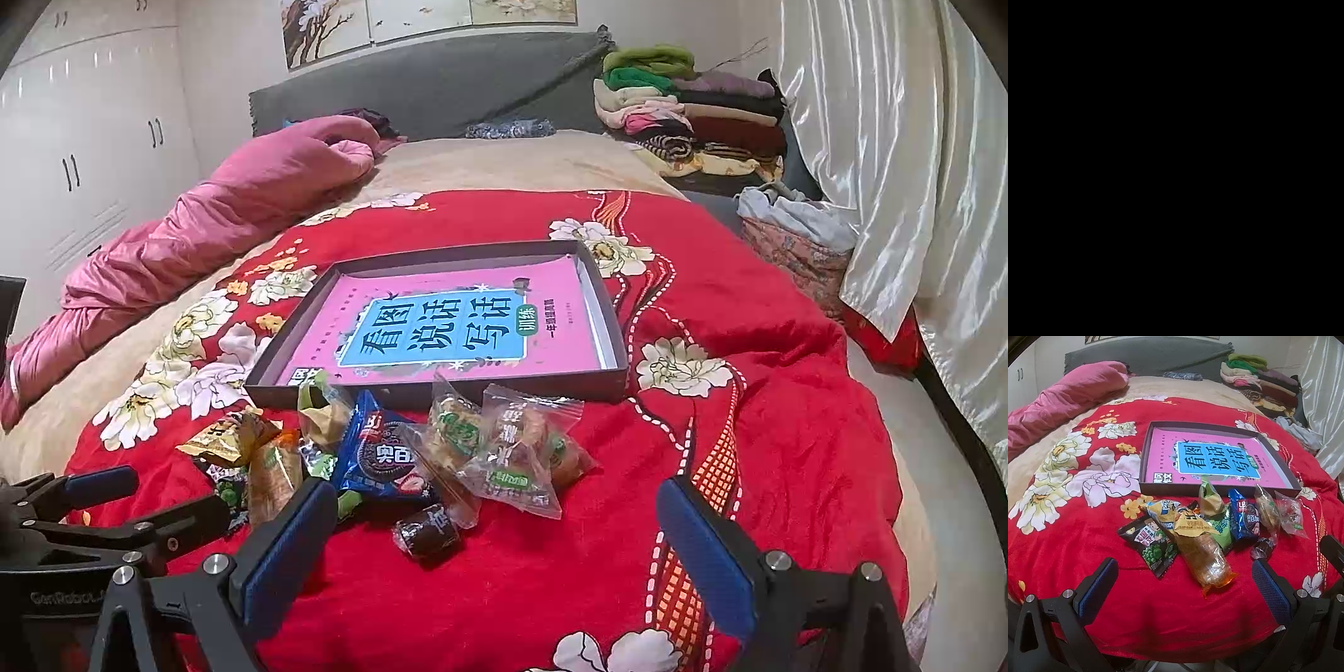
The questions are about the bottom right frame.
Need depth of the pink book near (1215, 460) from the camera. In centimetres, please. 31.2 centimetres from the camera.
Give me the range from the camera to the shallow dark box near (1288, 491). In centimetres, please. That's 24.0 centimetres.
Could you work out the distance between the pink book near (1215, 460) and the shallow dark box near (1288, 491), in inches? That's roughly 6.2 inches.
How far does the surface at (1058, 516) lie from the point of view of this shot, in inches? It's about 8.1 inches away.
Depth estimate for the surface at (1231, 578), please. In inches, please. It's roughly 6.0 inches from the lens.
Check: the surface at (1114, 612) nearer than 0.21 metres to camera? Yes.
